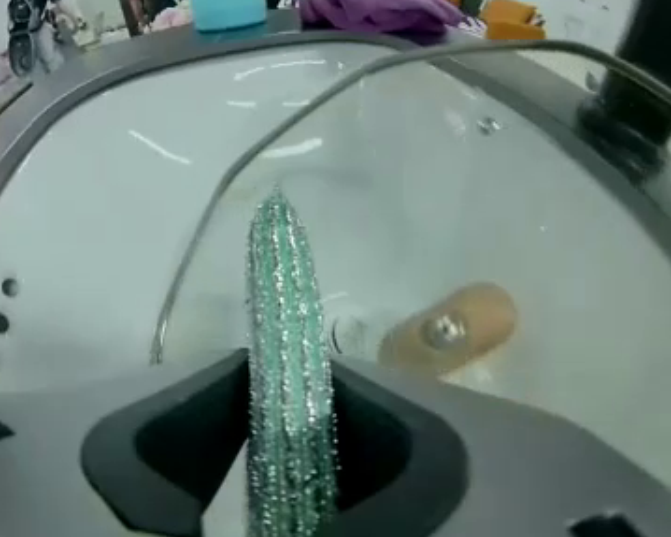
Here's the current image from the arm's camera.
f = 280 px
Is pixel [96, 34] farther from the camera than pixel [208, 101]? Yep.
Estimate the true distance between pixel [214, 68] and pixel [96, 34]. Answer in inches. Leave out the unit. 144.0
Looking at this photo, what's the depth of pixel [262, 42]? Answer in inches. Leave out the unit. 8.2
